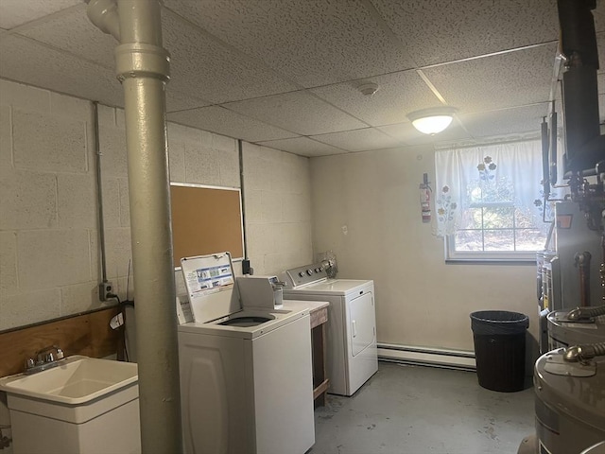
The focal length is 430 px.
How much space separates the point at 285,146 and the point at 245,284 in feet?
5.10

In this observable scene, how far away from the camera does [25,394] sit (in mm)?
1878

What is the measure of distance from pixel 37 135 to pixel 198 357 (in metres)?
1.52

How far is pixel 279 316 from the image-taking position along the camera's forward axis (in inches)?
113

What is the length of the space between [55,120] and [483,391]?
12.5 ft

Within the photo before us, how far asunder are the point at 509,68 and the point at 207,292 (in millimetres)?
2258

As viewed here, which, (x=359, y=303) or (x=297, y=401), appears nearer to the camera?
(x=297, y=401)

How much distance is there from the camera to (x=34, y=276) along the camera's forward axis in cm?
221

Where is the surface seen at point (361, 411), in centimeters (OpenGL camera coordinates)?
(48, -149, -349)

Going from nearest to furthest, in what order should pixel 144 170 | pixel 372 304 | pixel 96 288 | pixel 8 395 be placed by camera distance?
pixel 144 170
pixel 8 395
pixel 96 288
pixel 372 304

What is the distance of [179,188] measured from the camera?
311cm

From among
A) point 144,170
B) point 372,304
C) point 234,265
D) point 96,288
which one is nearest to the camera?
point 144,170

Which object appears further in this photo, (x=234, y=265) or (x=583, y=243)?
(x=234, y=265)

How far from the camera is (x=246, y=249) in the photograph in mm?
3777

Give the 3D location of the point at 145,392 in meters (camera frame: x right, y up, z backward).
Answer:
(-0.41, -0.44, -1.14)

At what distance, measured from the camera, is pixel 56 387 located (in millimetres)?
2117

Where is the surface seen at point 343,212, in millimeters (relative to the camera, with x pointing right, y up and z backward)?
(460, 164, -4852)

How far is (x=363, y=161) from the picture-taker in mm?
4734

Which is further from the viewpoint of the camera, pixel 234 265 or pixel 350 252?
pixel 350 252

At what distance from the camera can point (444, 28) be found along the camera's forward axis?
5.63 feet

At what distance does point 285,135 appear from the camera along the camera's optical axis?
366 cm

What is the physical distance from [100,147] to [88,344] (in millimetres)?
1139

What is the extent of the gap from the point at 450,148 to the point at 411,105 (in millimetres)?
1639
